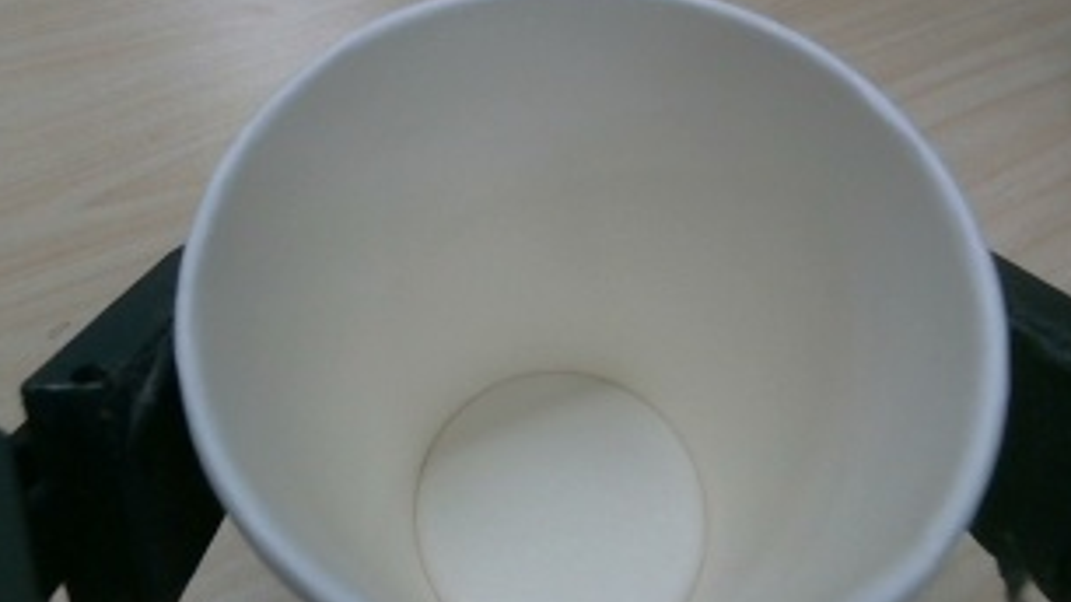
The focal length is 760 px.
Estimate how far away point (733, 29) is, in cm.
7.7
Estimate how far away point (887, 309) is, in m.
0.073
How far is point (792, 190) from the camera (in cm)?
8.2
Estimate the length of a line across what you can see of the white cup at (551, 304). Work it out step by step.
True size ≈ 6.7 cm
Edges: (180, 304), (999, 304)
Size in the image = 999 - 180 = 819 px
